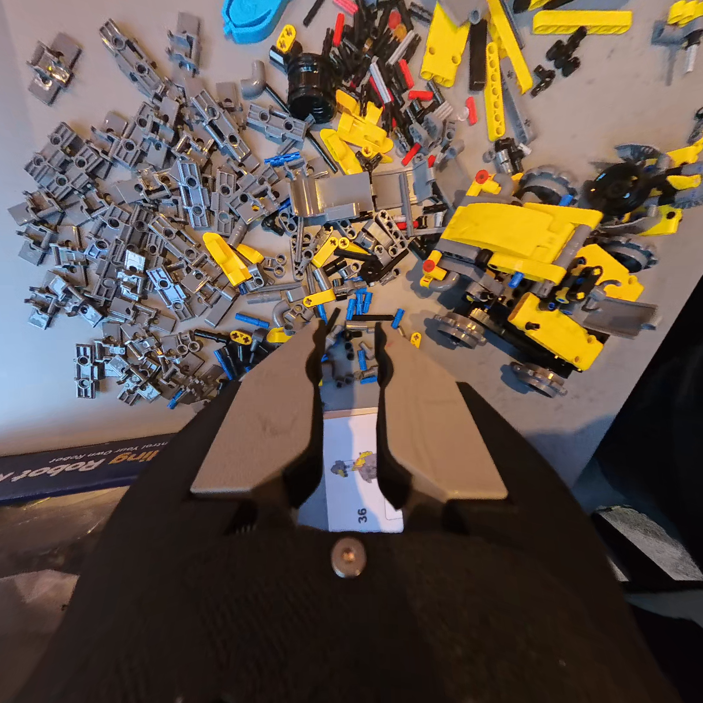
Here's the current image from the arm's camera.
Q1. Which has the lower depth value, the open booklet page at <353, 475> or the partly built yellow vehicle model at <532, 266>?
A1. The partly built yellow vehicle model is the nearer one.

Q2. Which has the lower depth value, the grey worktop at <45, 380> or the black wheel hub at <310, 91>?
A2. The black wheel hub is the nearer one.

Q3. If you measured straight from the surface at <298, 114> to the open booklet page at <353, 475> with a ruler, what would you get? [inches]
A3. Roughly 10.4 in in a straight line.

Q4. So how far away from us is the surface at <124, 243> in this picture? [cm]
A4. Maybe 18.3 cm.

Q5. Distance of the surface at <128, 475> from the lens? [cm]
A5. About 16.8 cm from the camera.

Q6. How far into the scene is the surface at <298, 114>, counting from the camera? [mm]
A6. Estimated at 187 mm.

